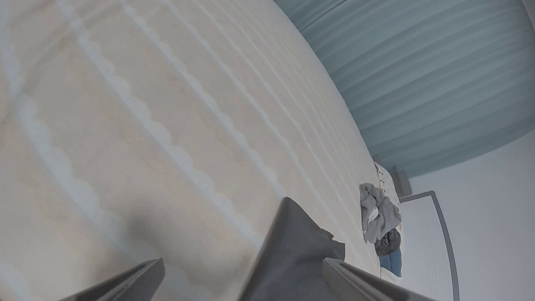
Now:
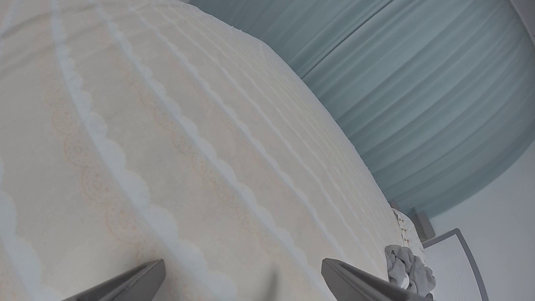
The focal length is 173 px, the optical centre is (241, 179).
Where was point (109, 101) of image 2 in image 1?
[179, 51]
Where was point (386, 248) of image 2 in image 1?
[361, 185]
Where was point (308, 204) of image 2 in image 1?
[300, 130]
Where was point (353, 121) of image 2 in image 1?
[348, 77]
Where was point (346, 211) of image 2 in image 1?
[328, 145]
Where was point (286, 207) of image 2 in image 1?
[286, 128]
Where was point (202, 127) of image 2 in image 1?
[235, 72]
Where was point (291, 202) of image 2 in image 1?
[289, 126]
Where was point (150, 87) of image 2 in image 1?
[199, 42]
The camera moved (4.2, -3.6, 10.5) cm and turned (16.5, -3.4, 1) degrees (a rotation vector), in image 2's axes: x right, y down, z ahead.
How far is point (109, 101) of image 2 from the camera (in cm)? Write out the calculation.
In image 1: (179, 51)
Lens distortion: too large to triangulate
Depth by eye ≈ 11.4 cm
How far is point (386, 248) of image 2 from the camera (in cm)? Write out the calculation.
In image 1: (361, 185)
Lens distortion: too large to triangulate
Depth by eye ≈ 40.6 cm
